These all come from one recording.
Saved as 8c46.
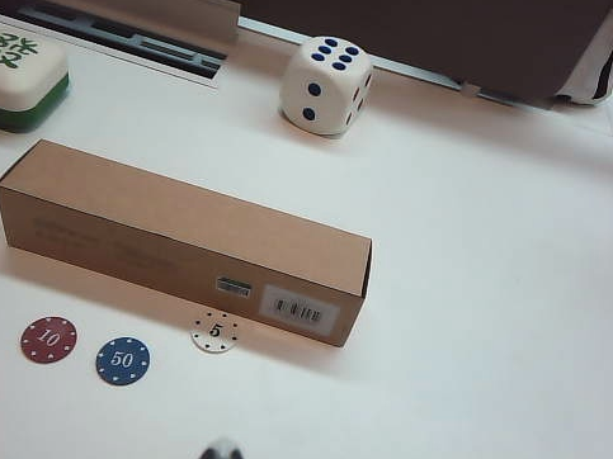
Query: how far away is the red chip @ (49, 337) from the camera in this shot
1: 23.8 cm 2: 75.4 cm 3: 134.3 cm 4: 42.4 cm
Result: 4
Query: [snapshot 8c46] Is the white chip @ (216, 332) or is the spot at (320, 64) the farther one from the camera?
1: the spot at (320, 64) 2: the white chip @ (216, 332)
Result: 1
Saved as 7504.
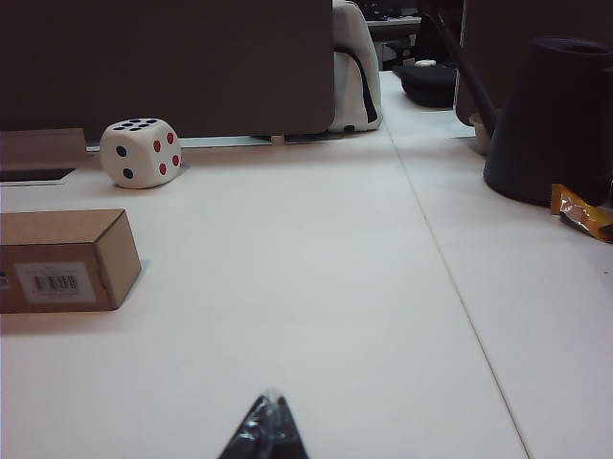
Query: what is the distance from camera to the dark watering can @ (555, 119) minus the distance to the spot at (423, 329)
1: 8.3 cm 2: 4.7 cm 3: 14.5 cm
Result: 3
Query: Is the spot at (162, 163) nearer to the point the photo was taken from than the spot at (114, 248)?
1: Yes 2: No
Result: 2
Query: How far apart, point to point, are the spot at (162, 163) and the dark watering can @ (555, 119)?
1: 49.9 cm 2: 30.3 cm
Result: 1
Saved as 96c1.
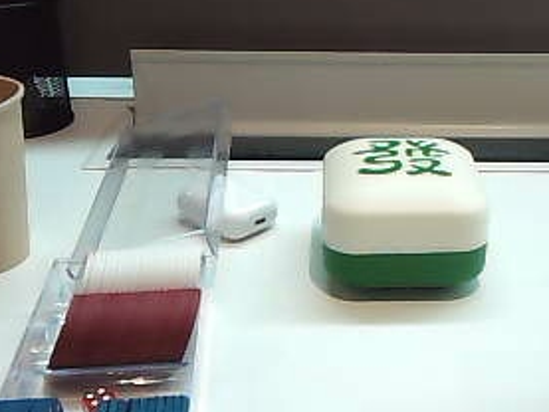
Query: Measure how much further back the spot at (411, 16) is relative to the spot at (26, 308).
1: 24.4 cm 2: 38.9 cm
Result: 1
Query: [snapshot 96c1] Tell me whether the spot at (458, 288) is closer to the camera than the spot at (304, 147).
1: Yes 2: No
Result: 1
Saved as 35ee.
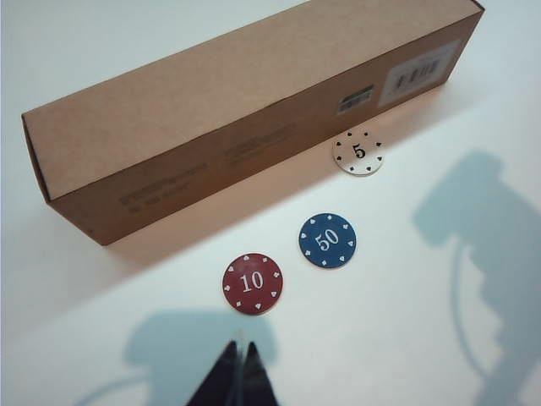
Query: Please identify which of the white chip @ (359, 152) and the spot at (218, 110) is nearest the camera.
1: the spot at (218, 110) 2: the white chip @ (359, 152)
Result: 1
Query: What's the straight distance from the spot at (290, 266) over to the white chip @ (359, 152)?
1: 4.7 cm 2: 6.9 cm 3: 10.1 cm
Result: 3
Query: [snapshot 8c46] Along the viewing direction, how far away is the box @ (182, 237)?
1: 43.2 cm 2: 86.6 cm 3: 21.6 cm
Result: 1
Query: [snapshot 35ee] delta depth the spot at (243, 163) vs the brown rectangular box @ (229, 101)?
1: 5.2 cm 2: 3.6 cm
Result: 2
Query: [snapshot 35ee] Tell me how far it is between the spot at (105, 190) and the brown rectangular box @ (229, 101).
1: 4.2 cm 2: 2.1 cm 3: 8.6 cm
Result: 3
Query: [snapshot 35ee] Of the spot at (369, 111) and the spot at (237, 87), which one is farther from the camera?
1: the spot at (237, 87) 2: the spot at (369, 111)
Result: 2
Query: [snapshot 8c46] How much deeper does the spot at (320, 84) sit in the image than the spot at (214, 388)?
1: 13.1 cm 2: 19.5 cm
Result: 2
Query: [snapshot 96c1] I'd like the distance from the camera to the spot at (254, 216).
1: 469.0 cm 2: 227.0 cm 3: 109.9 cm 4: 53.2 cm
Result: 4
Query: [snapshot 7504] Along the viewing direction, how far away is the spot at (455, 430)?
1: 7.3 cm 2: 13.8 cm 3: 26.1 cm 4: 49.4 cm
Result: 3
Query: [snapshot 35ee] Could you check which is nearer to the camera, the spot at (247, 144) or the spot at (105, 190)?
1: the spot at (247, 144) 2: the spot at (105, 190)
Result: 2
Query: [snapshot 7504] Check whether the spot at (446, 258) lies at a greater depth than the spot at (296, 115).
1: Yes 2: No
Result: 2
